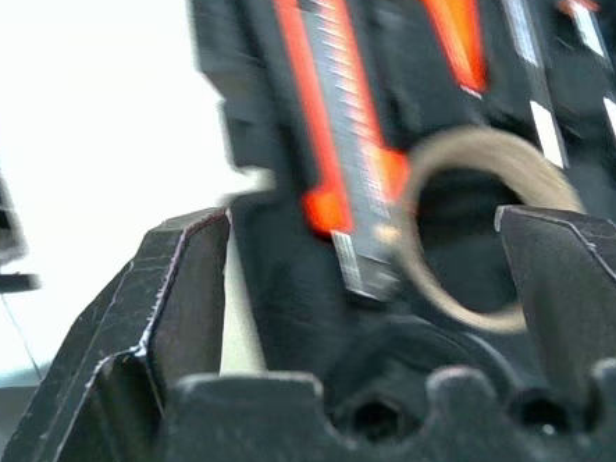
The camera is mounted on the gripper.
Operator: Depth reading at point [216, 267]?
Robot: It's 92 mm away.
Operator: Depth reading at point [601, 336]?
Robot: It's 71 mm away.
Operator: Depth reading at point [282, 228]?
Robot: It's 172 mm away.
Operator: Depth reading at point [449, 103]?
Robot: It's 173 mm away.
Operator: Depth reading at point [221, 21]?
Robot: It's 183 mm away.
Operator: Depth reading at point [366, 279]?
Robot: It's 167 mm away.
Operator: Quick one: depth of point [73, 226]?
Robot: It's about 179 mm away.
